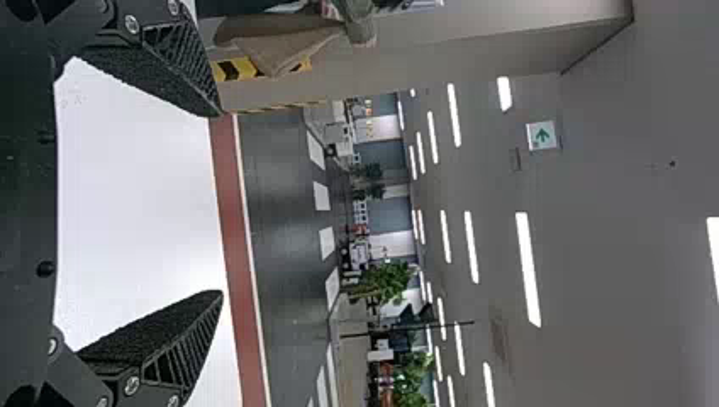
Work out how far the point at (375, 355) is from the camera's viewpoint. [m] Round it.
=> 10.26
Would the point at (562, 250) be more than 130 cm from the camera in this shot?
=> yes
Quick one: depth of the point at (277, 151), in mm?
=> 4496
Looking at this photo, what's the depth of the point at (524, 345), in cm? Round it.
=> 453
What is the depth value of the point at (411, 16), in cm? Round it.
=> 214
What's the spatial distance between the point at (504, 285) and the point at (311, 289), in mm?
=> 2729
